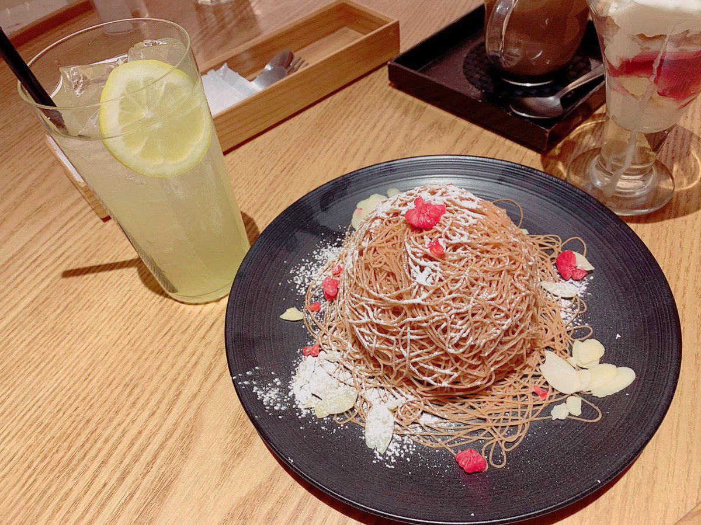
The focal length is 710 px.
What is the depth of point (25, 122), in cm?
52.9
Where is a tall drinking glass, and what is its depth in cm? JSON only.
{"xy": [148, 149], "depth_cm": 32.5}
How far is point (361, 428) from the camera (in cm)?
31.9
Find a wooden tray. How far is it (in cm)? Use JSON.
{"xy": [482, 90], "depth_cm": 48.3}
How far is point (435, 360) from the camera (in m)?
0.34
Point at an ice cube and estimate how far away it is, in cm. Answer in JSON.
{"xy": [83, 94], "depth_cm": 34.4}
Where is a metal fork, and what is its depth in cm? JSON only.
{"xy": [277, 73], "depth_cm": 50.4}
